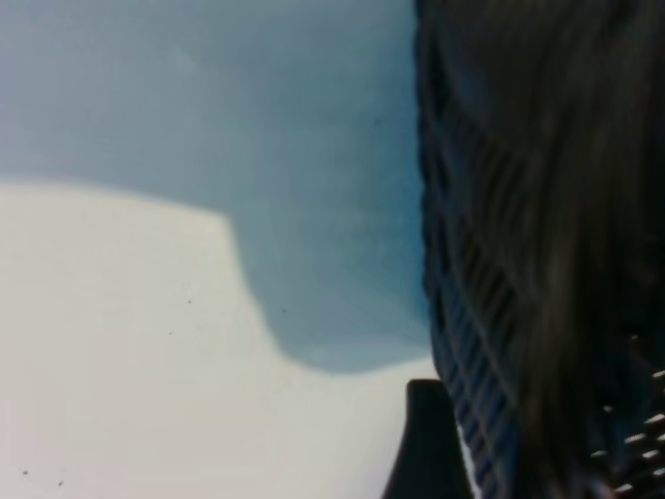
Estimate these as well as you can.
- Find the depth of the surface at (4, 110). Round it. Say it as you would aloud.
- four inches
- Find the depth of the surface at (326, 411). Round it. Say it as you would aloud.
- seven inches
- Find the depth of the surface at (6, 202). Round it. Say it as you would aloud.
- four inches
- I'm wondering how far the surface at (4, 110) is from the surface at (326, 411). Round it. Say it as you would aloud.
- five inches
